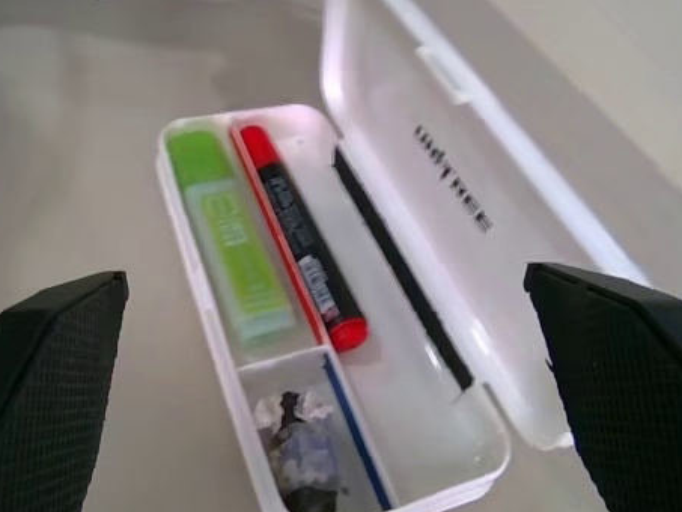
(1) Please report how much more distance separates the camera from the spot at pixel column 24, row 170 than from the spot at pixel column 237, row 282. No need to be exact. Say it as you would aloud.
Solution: Four centimetres
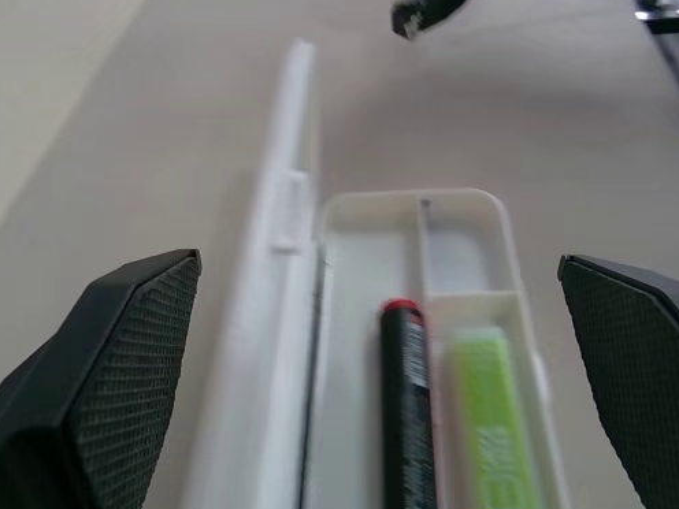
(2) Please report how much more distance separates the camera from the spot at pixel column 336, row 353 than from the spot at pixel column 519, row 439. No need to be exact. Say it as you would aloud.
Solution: Four centimetres
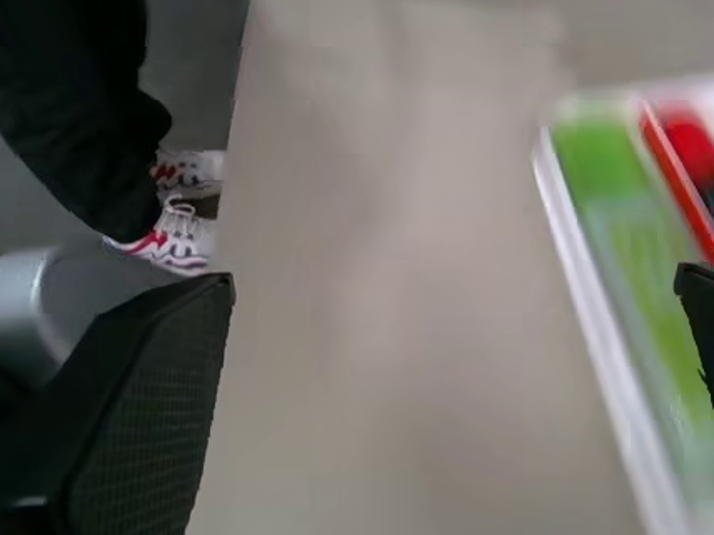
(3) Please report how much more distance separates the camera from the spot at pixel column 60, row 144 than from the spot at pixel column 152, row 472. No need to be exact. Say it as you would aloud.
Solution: Seventy-nine centimetres
